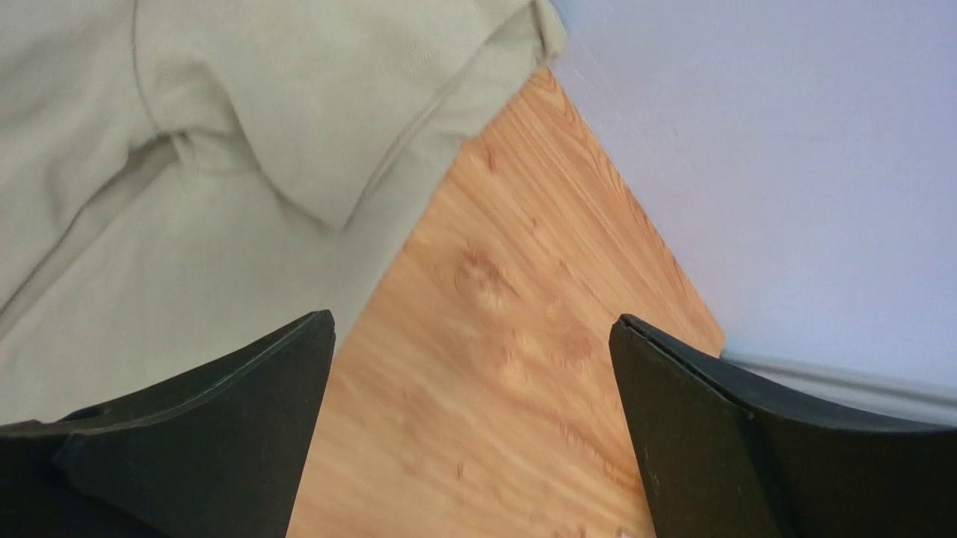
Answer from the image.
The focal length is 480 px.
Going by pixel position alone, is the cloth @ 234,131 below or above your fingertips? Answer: Above.
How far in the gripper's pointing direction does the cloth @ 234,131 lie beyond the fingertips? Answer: 94 mm.
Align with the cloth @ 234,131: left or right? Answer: Left.
